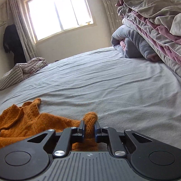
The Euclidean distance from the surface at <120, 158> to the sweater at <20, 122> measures two hundred seventy millimetres.
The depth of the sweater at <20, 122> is two hundred nineteen millimetres.
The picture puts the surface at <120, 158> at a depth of fifty millimetres.
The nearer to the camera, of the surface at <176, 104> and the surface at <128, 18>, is the surface at <176, 104>.
